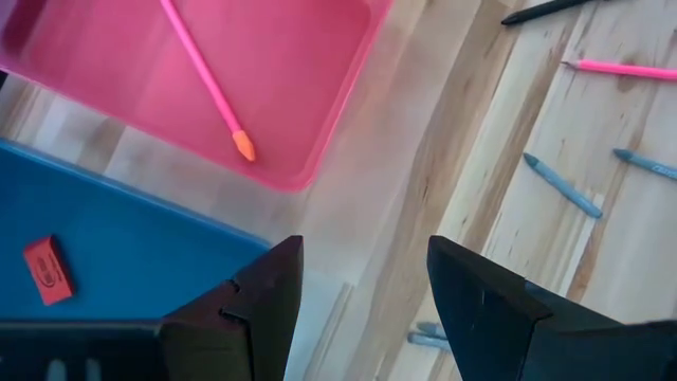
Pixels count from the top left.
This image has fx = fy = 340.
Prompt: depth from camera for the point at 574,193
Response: 301 millimetres

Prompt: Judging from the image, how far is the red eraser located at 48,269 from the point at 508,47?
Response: 416 millimetres

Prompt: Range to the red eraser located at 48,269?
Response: 257 millimetres

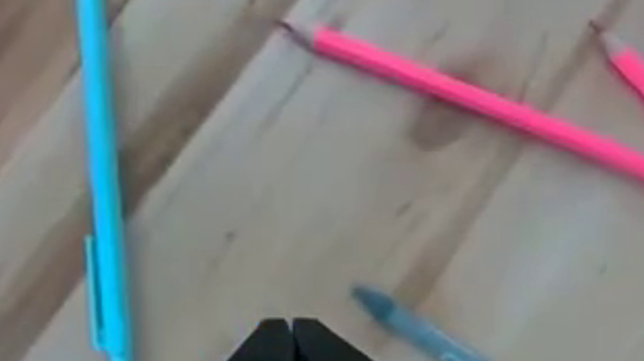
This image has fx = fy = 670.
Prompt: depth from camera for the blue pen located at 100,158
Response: 218 millimetres

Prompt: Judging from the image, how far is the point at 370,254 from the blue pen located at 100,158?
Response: 98 millimetres

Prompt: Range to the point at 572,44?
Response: 257 millimetres

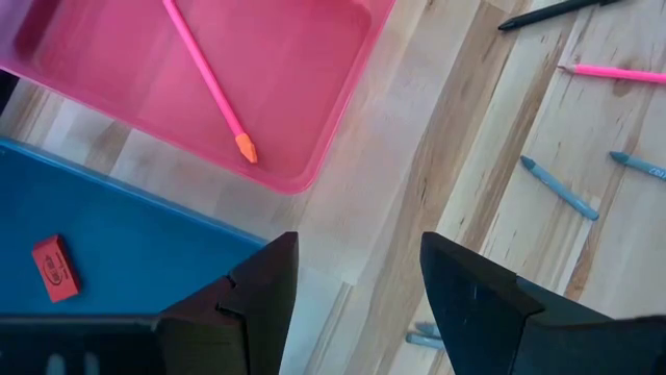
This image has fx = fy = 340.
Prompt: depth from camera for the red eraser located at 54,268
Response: 260 millimetres

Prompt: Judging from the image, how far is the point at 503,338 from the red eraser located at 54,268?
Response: 320 millimetres

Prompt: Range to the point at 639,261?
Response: 305 millimetres

